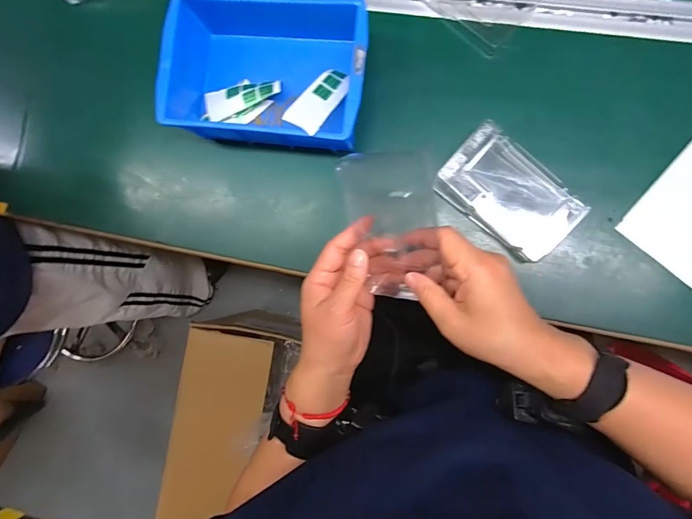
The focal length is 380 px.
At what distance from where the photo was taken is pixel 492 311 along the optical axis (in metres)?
0.27

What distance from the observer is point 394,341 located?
1.669 feet

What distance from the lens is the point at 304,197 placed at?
42.2 cm

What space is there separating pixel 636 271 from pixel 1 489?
5.912 ft

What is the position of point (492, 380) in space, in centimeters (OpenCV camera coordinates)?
(14.9, 12.1, 37.5)

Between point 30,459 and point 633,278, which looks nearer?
point 633,278

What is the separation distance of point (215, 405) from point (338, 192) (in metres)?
0.65

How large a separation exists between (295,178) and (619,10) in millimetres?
378

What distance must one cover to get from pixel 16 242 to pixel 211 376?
0.45 meters

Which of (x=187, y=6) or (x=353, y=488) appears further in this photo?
(x=187, y=6)

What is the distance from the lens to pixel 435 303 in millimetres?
291

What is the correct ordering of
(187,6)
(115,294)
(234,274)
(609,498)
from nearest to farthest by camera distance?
1. (609,498)
2. (187,6)
3. (115,294)
4. (234,274)

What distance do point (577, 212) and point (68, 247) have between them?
0.73m

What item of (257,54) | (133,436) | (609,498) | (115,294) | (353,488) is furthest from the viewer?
(133,436)

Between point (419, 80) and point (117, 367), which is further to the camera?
point (117, 367)

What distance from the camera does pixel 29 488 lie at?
1.29 metres

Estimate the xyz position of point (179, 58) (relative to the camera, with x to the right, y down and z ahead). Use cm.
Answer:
(-16.7, -20.4, 38.5)

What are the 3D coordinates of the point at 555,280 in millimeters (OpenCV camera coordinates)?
(214, 21, 372)

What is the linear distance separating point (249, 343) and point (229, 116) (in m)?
0.60

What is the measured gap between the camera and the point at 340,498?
26.0 centimetres

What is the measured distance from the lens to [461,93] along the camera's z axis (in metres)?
0.39

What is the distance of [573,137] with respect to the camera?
0.36 meters

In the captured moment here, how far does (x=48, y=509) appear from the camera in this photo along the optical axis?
4.218 feet
